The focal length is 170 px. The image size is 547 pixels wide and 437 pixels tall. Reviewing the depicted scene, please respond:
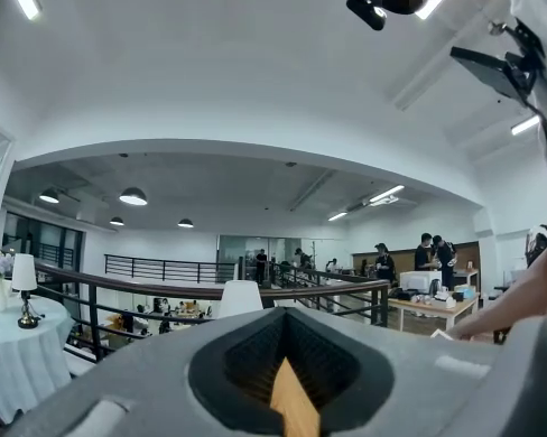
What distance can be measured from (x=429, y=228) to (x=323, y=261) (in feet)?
11.66

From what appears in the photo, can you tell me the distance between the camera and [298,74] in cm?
176.8

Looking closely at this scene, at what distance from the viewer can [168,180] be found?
452.6 cm

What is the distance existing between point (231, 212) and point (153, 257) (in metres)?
3.35

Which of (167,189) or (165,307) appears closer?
(167,189)

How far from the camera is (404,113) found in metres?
2.01

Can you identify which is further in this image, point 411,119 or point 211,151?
point 411,119

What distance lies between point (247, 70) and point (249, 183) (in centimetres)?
336.8

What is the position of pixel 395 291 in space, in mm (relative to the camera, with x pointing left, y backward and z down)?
(-1412, -1591, 857)

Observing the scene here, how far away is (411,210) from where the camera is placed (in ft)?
13.80

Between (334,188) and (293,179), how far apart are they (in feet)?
4.42

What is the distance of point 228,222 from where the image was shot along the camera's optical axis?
587.3 cm

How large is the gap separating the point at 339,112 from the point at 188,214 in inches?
219.01

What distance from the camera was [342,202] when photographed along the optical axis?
5.76 metres

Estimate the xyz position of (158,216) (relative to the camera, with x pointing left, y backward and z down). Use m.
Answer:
(4.129, -5.540, -0.089)

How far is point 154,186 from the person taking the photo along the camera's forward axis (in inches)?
186.81

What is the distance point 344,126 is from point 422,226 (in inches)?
168.41

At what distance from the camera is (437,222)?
3422 mm

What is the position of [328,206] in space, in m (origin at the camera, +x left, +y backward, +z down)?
(-2.058, -6.088, -0.452)

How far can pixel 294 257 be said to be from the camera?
579.8cm

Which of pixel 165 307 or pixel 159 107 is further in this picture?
pixel 165 307

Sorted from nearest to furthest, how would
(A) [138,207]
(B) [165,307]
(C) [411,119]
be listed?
(C) [411,119] < (A) [138,207] < (B) [165,307]

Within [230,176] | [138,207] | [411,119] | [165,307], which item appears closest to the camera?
[411,119]
